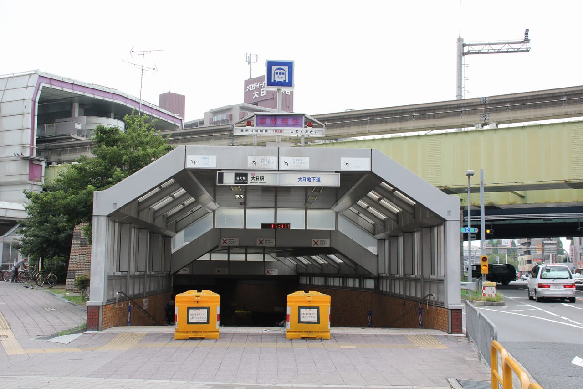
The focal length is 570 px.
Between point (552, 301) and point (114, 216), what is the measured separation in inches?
819

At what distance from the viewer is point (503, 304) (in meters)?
24.2

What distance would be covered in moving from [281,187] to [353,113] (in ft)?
65.9

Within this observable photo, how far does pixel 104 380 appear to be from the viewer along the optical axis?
829 cm

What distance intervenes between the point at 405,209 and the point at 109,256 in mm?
7925

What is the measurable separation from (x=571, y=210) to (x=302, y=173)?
29276 millimetres

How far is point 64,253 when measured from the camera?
107ft

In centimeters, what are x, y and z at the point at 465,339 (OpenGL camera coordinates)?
(384, -319, -1252)

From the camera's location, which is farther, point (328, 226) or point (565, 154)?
point (565, 154)

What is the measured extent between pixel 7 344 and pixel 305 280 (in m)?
19.0

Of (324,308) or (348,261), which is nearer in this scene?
(324,308)

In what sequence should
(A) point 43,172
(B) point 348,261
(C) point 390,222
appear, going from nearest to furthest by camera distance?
(C) point 390,222 → (B) point 348,261 → (A) point 43,172

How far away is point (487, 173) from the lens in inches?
1120

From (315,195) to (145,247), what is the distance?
5.63 meters

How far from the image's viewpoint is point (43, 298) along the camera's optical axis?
22.7 m

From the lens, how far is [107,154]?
64.8ft

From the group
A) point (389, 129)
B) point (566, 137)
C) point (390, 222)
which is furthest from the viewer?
point (389, 129)

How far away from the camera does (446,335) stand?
42.7 feet

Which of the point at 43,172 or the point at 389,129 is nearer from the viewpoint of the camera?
the point at 389,129

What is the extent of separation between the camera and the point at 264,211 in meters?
20.5

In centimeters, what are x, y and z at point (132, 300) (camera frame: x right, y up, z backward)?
(-456, -303, -1625)

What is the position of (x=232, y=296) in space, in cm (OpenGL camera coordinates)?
(-347, -594, -3312)

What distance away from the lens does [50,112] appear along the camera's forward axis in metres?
53.2
